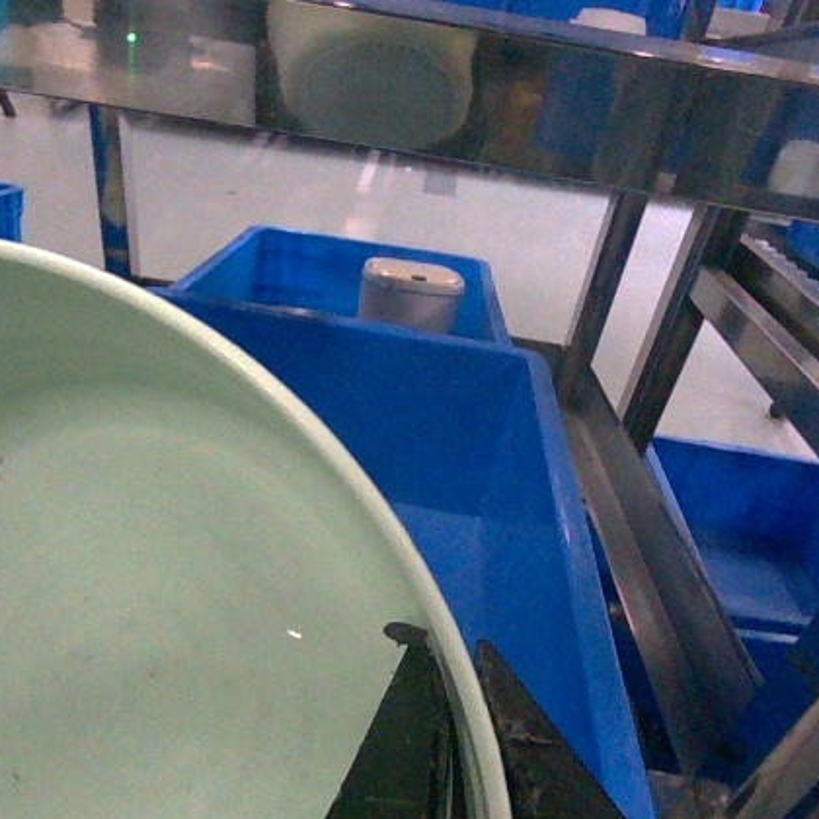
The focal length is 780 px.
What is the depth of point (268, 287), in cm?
110.1
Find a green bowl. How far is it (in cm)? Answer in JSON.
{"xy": [53, 624], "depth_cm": 11.7}
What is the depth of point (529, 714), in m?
0.080
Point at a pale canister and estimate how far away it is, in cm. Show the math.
Pixel: (410, 299)
Edges: (362, 286), (458, 302)
Size in pixels = √((458 − 362)² + (302 − 286)²) = 97 px
Physical size ≈ 12.5 cm
Depth = focal length × physical size ÷ size in pixels = 780 × 12.5 ÷ 97 = 100.5 cm
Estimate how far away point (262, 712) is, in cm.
11.2
